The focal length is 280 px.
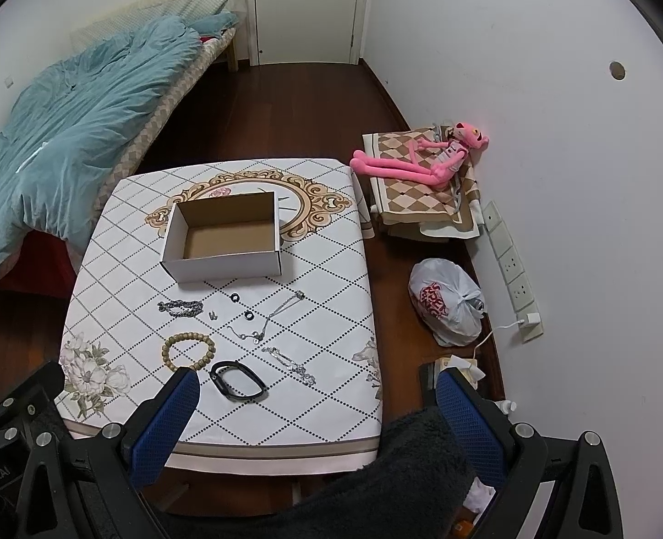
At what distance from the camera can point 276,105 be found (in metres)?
1.552

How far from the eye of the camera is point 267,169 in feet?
1.884

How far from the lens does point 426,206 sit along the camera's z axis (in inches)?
34.06

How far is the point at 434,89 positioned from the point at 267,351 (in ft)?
4.170

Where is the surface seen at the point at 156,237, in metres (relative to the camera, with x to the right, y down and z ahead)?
(-0.337, -0.068, 0.469)

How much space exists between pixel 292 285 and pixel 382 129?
139.5 centimetres

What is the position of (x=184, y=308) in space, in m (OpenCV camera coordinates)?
(-0.234, 0.059, 0.406)

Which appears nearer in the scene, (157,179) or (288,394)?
(288,394)

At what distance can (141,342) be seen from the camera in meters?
0.367

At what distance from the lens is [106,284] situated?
40.8cm

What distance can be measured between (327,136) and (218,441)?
1.448 metres

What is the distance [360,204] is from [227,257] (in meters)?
0.359

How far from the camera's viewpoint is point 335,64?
2047mm

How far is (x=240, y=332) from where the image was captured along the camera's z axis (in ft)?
1.301

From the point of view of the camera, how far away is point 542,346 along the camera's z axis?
0.585 meters

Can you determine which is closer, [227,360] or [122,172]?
[227,360]

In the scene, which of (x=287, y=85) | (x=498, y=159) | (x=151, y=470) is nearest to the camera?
(x=151, y=470)

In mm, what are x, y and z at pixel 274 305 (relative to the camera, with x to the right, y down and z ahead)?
(-87, 54, 423)

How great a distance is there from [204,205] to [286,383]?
32.0cm

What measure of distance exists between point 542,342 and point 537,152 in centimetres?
50.4

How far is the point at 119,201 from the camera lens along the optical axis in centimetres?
50.9

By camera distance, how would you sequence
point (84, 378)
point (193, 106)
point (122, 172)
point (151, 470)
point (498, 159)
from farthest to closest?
point (193, 106) → point (498, 159) → point (122, 172) → point (84, 378) → point (151, 470)

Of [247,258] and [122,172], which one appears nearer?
[247,258]
